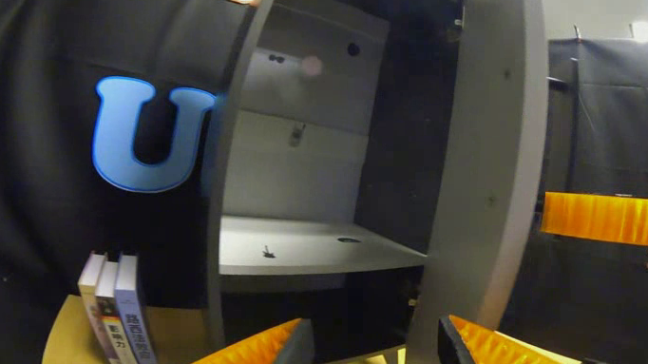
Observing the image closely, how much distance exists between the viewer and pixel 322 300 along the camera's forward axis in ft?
2.44

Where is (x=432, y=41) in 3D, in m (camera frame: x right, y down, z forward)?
(0.241, -0.375, 0.604)

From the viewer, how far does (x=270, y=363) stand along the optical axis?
4.38 inches

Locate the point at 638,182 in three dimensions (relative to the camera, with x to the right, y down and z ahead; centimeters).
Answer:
(79.4, 0.9, 45.9)

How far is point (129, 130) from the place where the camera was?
661 mm

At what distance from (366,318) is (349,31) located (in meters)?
0.84

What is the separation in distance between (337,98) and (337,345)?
26.02 inches

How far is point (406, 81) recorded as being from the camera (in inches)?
26.92

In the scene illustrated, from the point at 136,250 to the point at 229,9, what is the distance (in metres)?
0.82

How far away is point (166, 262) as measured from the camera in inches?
29.41

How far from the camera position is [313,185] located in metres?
0.78

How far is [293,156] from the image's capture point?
74.0 centimetres

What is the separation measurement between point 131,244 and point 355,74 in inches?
31.55

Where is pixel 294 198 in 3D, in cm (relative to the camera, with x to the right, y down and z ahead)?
(-7.6, 4.6, 76.1)

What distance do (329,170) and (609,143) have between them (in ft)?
2.65

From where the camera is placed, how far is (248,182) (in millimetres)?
709

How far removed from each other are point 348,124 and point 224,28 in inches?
19.61

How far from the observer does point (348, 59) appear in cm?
74.7

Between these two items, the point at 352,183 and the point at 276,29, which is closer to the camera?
the point at 276,29
